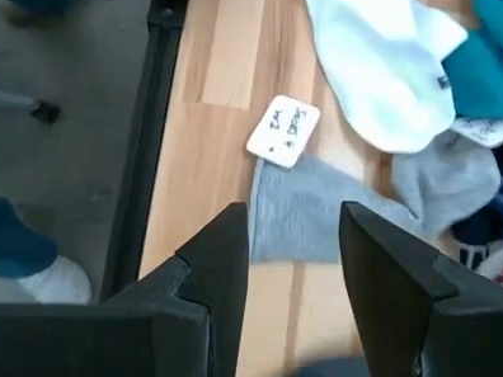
Let me know the depth of the white garment near (386, 38). Give it in centimeters. Answer in JSON. -> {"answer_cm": 26.1}
According to the camera on the gripper, do we move up or down to point at the white garment near (386, 38)? Answer in JSON. -> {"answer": "up"}
How far should the hand move laterally to line up with the white garment near (386, 38) in centimeters? Answer in JSON. Use signs: + is right. -> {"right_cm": 7.5}
Is the grey sock near (447, 175) less than 9 centimetres away from the gripper tips or not? Answer in JSON. -> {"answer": false}
